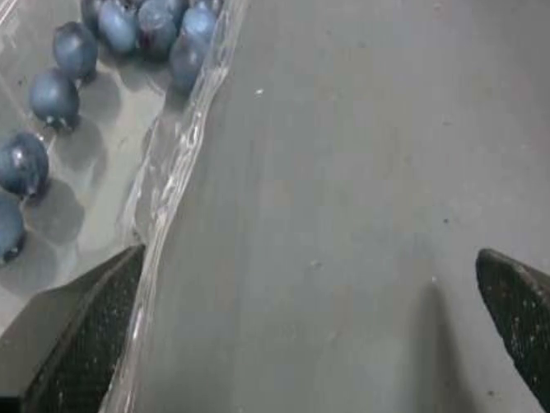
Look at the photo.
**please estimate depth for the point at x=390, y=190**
It's 158 millimetres away.

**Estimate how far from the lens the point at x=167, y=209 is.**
Roughly 157 millimetres.

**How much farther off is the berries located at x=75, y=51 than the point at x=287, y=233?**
Close to 34 millimetres.

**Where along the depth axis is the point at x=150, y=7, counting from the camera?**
188 millimetres.

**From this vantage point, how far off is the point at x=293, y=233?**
I'd say 149 millimetres.

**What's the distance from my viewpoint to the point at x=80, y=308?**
Estimated at 86 millimetres.

